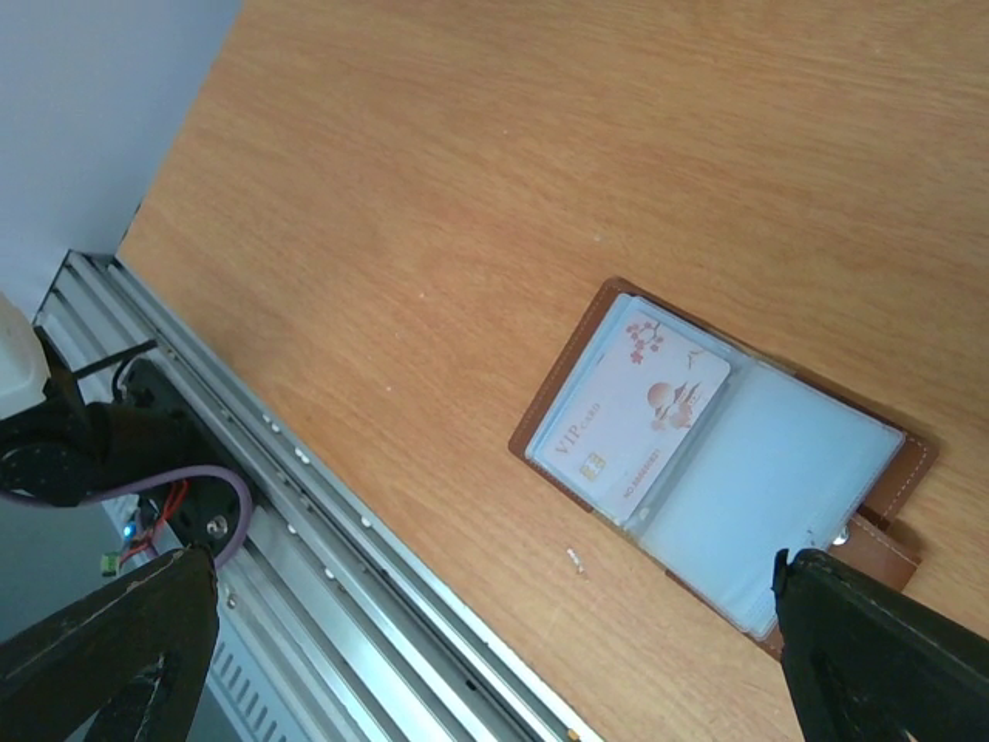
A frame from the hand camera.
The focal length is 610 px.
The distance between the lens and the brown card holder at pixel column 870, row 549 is 22.2 cm.
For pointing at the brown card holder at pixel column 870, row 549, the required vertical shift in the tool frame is down.
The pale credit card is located 19.9 cm from the end effector's fingertips.
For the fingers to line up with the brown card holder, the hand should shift 13.9 cm right.
